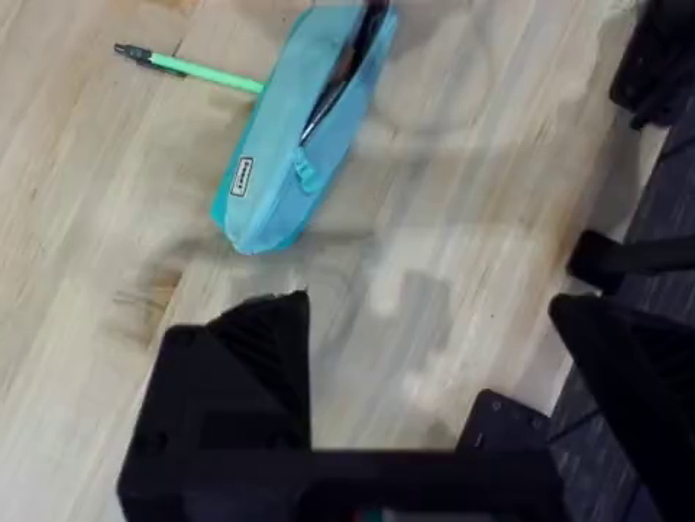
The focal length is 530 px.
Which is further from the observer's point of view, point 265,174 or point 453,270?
point 453,270

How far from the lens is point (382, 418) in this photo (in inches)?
18.77

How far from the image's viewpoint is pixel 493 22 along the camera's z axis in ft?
1.671

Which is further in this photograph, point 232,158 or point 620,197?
point 620,197

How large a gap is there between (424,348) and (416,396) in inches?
1.72

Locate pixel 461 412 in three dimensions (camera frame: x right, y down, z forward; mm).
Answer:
(103, 138, 487)

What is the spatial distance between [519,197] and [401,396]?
0.214 metres

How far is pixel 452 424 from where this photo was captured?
1.592 ft

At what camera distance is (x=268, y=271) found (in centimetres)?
46.9

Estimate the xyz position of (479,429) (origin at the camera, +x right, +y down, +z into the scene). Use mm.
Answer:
(118, 151, 478)

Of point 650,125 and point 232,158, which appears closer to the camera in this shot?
point 232,158

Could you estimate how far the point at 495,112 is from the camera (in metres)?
0.506

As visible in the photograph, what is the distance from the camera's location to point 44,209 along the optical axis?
0.444 metres

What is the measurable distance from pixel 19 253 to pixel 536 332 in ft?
1.537

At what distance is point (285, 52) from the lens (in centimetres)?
42.4

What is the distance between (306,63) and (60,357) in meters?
0.321

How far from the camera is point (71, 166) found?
0.449m

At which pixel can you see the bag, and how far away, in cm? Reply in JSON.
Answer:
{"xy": [303, 131], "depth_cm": 39.1}
